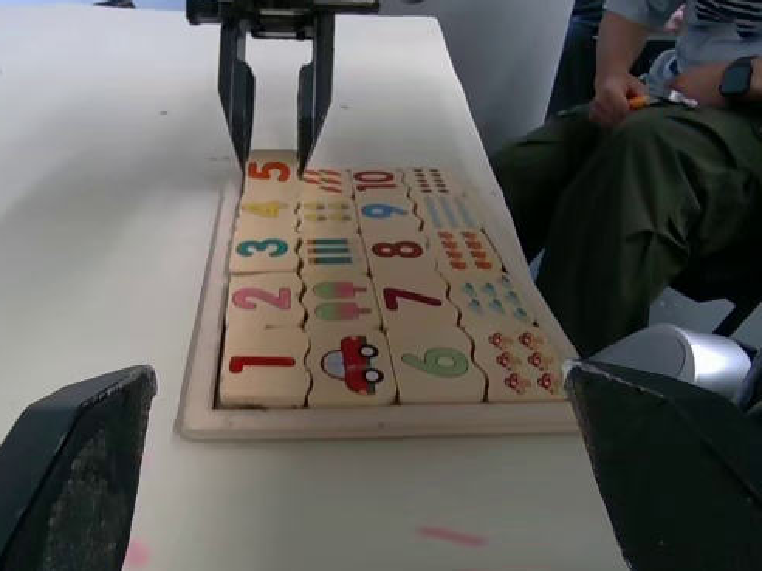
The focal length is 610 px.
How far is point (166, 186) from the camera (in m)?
0.322
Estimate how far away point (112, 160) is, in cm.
35.0
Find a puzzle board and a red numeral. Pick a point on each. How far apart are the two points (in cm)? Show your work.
Puzzle board: at (363, 313), depth ~ 22.2 cm
Red numeral: at (391, 296), depth ~ 23.0 cm
Offset in the image plane ~ 1.3 cm
Depth offset = 23.0 - 22.2 = 0.8 cm
Straight-line distance = sqrt(offset in the image plane**2 + depth offset**2) = sqrt(1.3**2 + 0.8**2) = 1.5 cm
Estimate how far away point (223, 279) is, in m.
0.245
